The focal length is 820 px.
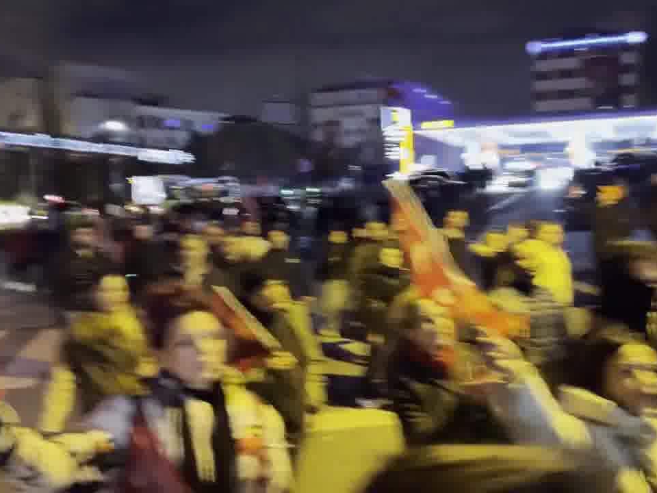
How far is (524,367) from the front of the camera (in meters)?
2.59

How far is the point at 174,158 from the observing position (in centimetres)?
5093

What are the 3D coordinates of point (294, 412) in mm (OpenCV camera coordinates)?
(-172, 844, 4176)

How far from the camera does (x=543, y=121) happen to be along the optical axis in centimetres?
3842

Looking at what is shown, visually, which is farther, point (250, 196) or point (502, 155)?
point (502, 155)

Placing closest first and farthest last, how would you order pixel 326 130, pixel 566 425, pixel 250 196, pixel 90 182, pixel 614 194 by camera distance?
pixel 566 425
pixel 614 194
pixel 250 196
pixel 90 182
pixel 326 130

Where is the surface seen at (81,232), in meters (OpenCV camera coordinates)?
(-1.93, -0.11, 6.50)

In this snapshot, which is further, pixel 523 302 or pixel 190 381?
pixel 523 302

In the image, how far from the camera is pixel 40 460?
7.81 ft

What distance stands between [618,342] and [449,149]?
37391 mm

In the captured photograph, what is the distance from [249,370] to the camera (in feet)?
11.4

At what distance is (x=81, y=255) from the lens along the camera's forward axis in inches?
233

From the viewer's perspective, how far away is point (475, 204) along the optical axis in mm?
19530

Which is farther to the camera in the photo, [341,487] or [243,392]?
[341,487]

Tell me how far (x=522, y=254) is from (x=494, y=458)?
5267 millimetres

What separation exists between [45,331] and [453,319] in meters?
8.23

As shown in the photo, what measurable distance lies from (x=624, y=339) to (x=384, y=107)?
22.4 meters

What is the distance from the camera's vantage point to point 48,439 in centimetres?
246

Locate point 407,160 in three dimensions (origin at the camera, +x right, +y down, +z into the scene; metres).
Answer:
(2.72, -2.96, 28.11)

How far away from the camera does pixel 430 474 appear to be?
138 centimetres

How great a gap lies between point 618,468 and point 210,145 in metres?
54.0

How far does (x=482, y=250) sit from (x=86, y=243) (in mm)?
3239

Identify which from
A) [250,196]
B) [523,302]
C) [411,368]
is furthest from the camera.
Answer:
[250,196]
